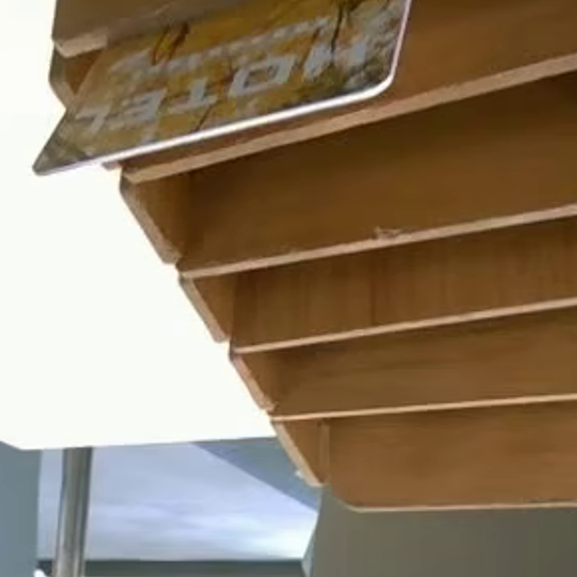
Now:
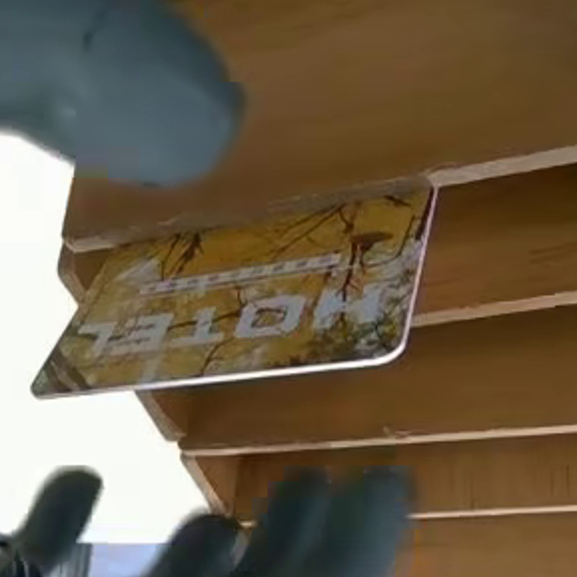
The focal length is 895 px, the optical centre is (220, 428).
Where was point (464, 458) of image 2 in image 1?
[455, 265]
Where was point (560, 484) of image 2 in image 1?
[548, 280]
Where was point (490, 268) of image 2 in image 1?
[475, 45]
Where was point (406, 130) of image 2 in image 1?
out of view
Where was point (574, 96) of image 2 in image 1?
out of view
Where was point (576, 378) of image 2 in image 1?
[561, 162]
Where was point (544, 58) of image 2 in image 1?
out of view
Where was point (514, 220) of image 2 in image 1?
out of view
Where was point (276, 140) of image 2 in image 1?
out of view
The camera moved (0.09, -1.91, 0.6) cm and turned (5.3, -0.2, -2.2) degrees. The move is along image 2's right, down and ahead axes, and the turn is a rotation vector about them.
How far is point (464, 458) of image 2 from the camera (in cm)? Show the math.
Same point in image 1: (455, 265)
Lens distortion: small
Without the rotation = (455, 265) rotated by (-5.3, 0.2, 2.2) degrees = (460, 358)
Shift in y = 358 - 458 = -100 px
Pixels from centre = 358 - 428 = -70 px
Depth = (focal length × move down - pixels from centre × move ahead) / shift = (895 × (-1.91) - (-70) × 0.6) / (-100) = (-1709.45 - (-42)) / (-100) = -1667.45 / (-100) = 16.7 cm
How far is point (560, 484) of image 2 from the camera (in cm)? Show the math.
Same point in image 1: (548, 280)
Lens distortion: small
Without the rotation = (548, 280) rotated by (-5.3, 0.2, 2.2) degrees = (552, 376)
Shift in y = 376 - 484 = -108 px
Pixels from centre = 376 - 428 = -52 px
Depth = (focal length × move down - pixels from centre × move ahead) / shift = (895 × (-1.91) - (-52) × 0.6) / (-108) = (-1709.45 - (-31.2)) / (-108) = -1678.25 / (-108) = 15.5 cm
